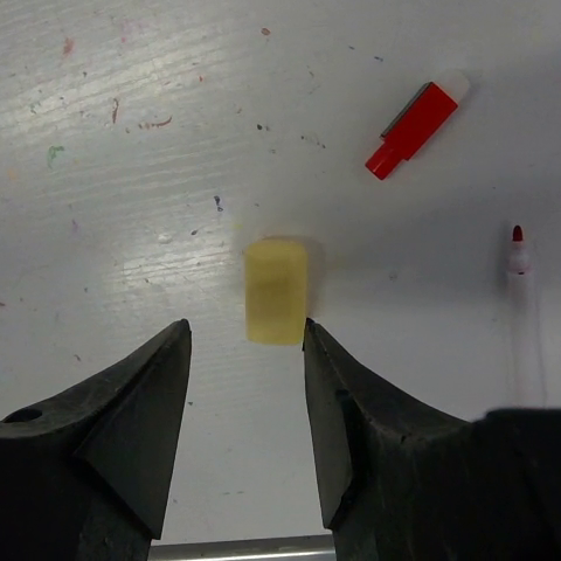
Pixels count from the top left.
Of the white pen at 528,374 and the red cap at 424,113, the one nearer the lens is the red cap.
